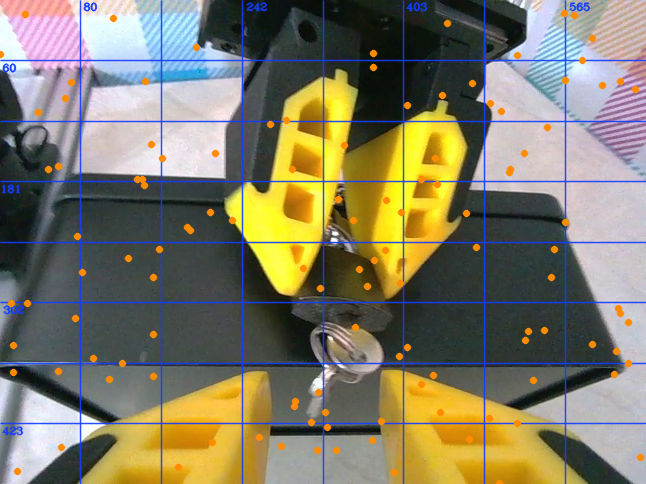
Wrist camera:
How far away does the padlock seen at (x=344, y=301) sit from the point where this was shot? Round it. 0.12 m
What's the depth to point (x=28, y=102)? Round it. 0.55 m
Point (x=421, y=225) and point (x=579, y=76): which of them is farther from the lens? point (x=579, y=76)
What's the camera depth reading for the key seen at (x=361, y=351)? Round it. 0.12 m
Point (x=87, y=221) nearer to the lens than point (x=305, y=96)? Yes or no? no
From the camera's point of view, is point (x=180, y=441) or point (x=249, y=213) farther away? point (x=249, y=213)
